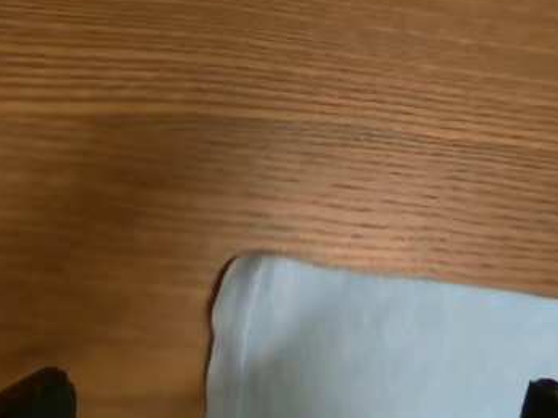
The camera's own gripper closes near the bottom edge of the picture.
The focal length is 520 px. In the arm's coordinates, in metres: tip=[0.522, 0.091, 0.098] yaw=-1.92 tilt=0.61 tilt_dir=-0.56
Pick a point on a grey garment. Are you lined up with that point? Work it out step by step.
Grey garment: pixel (372, 370)
Where the gripper would land, going straight down: (260, 343)
Error right in the image ≈ 0.042 m
Error up in the image ≈ -0.010 m
Image right, in the arm's axes = (cos(yaw), sin(yaw)) = (cos(-1.92), sin(-1.92)) = (-0.342, -0.940)
Image up, in the arm's axes = (-sin(yaw), cos(yaw)) = (0.940, -0.342)
Move = error right × image right + error up × image up = 0.042 × (-0.342, -0.940) + (-0.010) × (0.940, -0.342) = (-0.024, -0.036) m
New position = tip + move = (0.522, 0.091) + (-0.024, -0.036) = (0.498, 0.055) m
Length of the move = √((-0.024)² + (-0.036)²) = 0.043 m
Lined up (within 0.02 m)? 0.043 ≥ 0.02, so no
